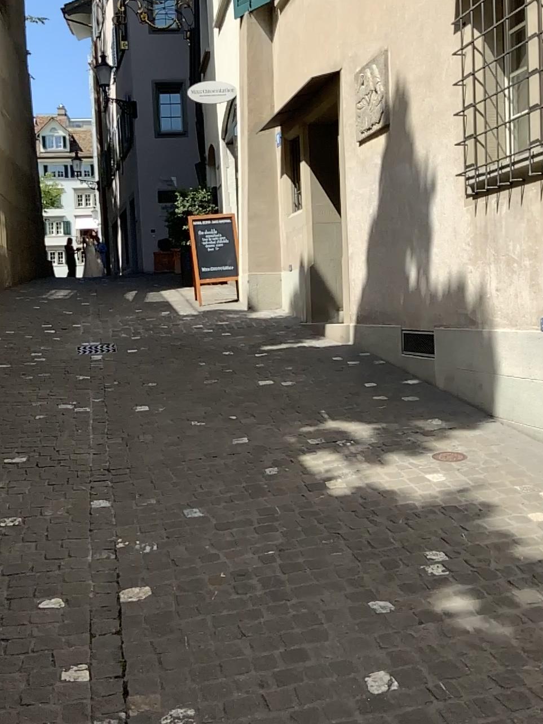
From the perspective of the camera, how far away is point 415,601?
320 cm

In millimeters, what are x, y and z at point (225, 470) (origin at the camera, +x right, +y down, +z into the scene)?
(-241, 573, 4762)

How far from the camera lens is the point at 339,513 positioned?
4087mm

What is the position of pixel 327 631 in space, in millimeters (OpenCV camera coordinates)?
(187, 904, 3034)

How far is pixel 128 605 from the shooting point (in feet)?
10.8

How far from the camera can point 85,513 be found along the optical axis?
13.7ft

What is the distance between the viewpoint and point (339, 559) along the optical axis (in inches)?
142

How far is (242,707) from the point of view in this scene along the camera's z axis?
2.62m

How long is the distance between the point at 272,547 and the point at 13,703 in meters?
1.34

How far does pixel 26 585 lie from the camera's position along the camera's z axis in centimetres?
346

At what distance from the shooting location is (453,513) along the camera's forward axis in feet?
13.1

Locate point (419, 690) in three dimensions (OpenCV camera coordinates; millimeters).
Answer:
(437, 966, 2654)

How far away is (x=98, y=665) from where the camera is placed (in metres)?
2.88
